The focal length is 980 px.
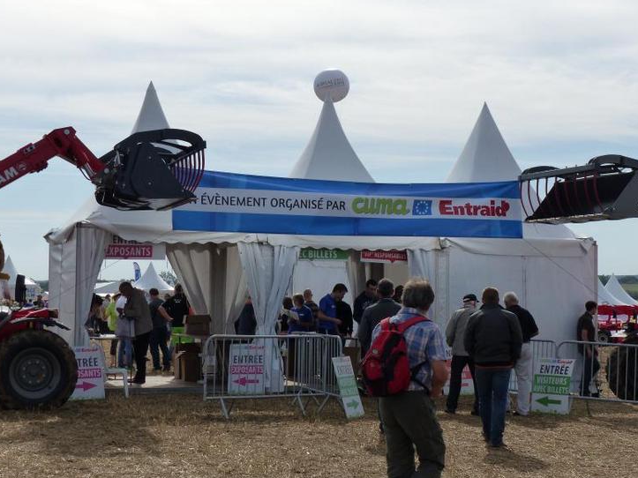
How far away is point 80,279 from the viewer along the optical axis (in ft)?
46.6

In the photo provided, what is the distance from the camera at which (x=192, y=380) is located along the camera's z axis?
1610cm

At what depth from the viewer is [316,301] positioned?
2214cm

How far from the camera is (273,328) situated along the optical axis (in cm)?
1513

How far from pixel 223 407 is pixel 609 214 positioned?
5559 mm

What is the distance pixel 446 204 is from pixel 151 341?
618 cm

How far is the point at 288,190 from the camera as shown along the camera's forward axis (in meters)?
14.9

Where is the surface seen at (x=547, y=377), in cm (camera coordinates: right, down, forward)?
(308, 187, 1320)

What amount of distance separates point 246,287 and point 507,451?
776 centimetres

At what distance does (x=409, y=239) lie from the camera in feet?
52.0

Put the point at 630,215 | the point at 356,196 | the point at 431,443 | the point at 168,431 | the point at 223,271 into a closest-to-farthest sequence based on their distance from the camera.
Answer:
the point at 431,443
the point at 168,431
the point at 630,215
the point at 356,196
the point at 223,271

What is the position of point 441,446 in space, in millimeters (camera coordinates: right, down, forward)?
(770, 1304, 6146)

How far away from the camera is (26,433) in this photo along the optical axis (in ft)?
33.0

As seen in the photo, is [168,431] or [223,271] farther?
[223,271]

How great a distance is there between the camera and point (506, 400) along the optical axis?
9.80m

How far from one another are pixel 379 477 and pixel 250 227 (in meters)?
6.85

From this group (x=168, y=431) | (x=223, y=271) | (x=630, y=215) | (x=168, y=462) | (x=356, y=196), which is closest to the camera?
(x=168, y=462)

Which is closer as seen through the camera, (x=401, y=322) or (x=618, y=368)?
(x=401, y=322)

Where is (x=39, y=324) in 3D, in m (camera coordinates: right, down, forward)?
(-3.55, 1.09, 12.44)

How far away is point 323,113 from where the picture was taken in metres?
21.1

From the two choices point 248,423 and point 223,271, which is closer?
point 248,423

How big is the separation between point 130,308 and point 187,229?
206cm

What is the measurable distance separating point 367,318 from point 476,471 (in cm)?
254
